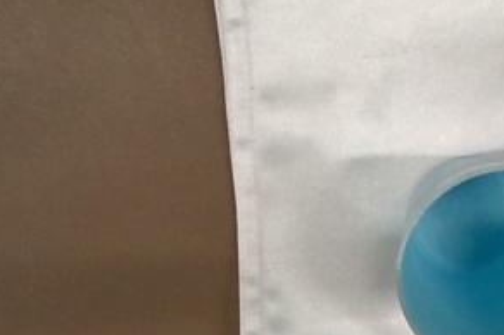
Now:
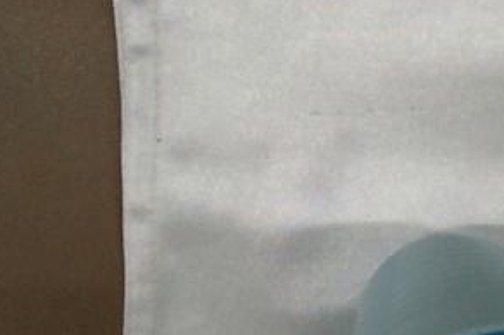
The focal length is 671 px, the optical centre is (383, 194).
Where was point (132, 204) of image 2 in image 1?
[236, 137]
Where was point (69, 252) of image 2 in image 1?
[193, 178]
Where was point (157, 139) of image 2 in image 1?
[251, 87]
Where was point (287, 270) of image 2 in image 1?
[354, 176]
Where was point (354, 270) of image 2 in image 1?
[403, 171]
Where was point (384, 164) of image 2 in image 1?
[418, 91]
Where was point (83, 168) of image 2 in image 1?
[198, 114]
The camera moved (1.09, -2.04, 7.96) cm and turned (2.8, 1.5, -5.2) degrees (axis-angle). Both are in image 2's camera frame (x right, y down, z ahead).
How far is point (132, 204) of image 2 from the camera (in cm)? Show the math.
Match in image 1: (236, 137)
Lens distortion: small
With the camera's turn undone = (236, 137) rotated by (-2.8, -1.5, 5.2) degrees = (222, 156)
Shift in x = 222 − 132 = 90 px
Pixels from centre = 222 − 383 = -161 px
Depth = (focal length × move right − pixels from centre × move ahead) / shift = (671 × 1.09 − (-161) × 7.96) / 90 = (731.39 − (-1281.56)) / 90 = 2012.95 / 90 = 22.4 cm
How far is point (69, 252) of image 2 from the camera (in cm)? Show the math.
Match in image 1: (193, 178)
Lens distortion: small
With the camera's turn undone = (193, 178) rotated by (-2.8, -1.5, 5.2) degrees = (175, 193)
Shift in x = 175 − 69 = 106 px
Pixels from centre = 175 − 383 = -208 px
Depth = (focal length × move right − pixels from centre × move ahead) / shift = (671 × 1.09 − (-208) × 7.96) / 106 = (731.39 − (-1655.68)) / 106 = 2387.07 / 106 = 22.5 cm
